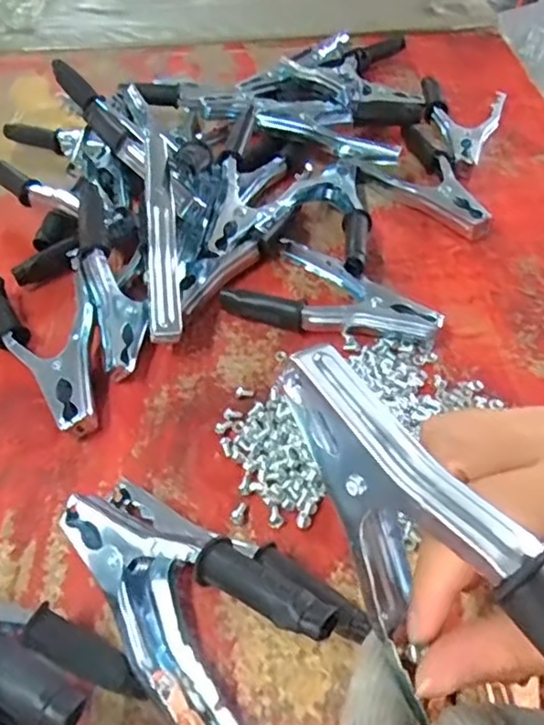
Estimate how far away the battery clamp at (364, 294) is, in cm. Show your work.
Opposite edges: (235, 290), (426, 341)
True span: about 13.8 cm
Span in pixels = sqrt((426 - 235)^2 + (341 - 290)^2) = 198 px
Focal length: about 630 px
Depth = focal length * true span / span in pixels = 630 * 13.8 / 198 = 43.9 cm
